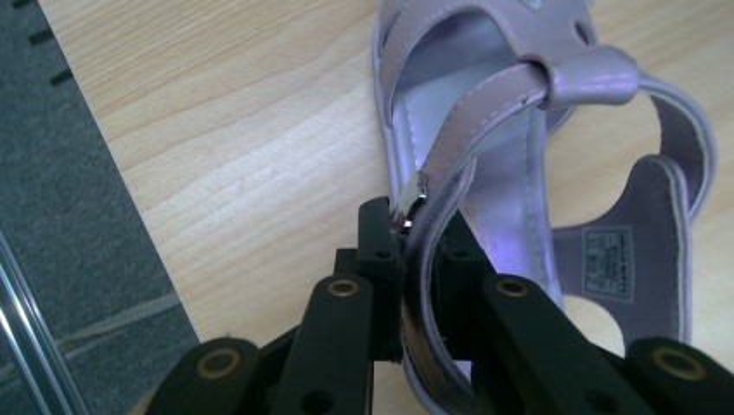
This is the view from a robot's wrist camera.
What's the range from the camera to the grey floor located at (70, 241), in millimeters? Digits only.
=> 750
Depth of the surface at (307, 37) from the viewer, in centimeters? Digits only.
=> 15.7
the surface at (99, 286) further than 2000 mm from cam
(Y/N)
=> N.
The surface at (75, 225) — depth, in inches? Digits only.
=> 29.5
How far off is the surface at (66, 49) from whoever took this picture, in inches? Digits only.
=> 6.2
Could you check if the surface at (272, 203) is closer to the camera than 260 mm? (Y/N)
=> Y.
